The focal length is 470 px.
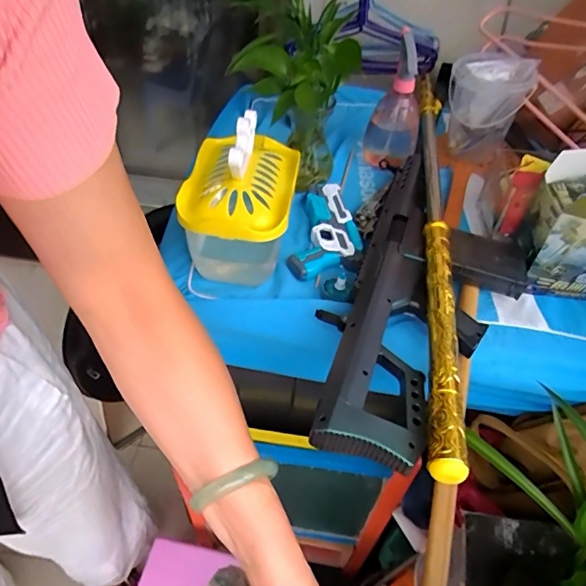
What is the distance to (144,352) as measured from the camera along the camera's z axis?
32.6 cm

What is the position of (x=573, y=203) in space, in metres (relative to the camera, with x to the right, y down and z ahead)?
(0.321, -0.102, 0.534)

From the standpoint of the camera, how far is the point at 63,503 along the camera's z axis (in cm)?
57.6

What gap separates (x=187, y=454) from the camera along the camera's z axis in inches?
12.95

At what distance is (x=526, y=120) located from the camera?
78.4cm

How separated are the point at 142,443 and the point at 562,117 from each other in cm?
118.6

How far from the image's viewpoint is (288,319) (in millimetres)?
551

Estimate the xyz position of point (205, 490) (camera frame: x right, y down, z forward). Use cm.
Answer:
(-6.2, 13.9, 33.0)

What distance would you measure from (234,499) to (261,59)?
49.5 centimetres

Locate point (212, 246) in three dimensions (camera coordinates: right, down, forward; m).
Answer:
(-0.096, -0.056, 0.561)

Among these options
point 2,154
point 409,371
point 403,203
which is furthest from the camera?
point 403,203

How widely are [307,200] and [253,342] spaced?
0.22m

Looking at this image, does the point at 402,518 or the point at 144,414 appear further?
the point at 402,518

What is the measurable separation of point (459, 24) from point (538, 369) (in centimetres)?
72.8

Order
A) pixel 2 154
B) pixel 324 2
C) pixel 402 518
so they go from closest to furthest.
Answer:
pixel 2 154 < pixel 402 518 < pixel 324 2

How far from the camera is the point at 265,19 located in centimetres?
111.4

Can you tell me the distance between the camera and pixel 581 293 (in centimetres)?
58.5

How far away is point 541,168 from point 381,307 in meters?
0.34

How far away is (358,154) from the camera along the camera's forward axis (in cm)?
79.2

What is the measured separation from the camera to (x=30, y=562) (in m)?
1.01

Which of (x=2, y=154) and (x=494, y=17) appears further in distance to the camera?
(x=494, y=17)

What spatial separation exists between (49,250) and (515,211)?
0.58 meters

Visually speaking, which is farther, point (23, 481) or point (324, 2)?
point (324, 2)
